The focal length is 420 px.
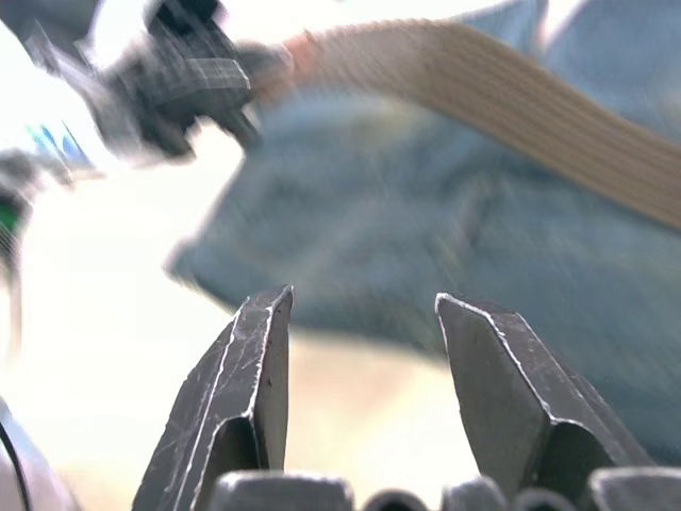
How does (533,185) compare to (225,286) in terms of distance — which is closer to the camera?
(533,185)

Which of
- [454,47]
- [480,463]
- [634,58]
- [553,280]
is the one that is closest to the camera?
[480,463]

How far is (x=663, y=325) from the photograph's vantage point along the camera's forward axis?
6.96 inches

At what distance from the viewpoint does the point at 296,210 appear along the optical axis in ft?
1.03

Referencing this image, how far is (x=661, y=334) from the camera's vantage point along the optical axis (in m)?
0.17

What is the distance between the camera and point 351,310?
0.25 metres

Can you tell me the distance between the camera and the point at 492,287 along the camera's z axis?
0.21 meters

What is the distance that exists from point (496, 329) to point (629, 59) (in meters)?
0.30

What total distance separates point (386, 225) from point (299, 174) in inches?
4.26

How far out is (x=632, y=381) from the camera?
171mm

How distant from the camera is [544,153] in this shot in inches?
6.95

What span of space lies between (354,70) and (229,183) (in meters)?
0.23

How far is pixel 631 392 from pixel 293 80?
0.654 feet

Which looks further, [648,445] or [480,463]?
[648,445]

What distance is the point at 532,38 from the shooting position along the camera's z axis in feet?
1.09

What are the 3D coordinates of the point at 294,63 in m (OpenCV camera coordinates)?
(-0.022, -0.086, 0.188)

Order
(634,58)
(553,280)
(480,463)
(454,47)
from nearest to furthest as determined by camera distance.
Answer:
(480,463), (454,47), (553,280), (634,58)

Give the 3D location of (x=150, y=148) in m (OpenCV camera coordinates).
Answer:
(-0.098, -0.054, 0.214)

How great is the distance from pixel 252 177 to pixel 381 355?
213 millimetres

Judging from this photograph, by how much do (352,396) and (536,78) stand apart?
169mm

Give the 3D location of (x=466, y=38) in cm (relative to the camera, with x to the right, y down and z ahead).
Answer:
(4.6, -7.9, 15.2)

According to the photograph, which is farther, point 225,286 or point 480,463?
point 225,286

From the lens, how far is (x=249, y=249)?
1.025ft
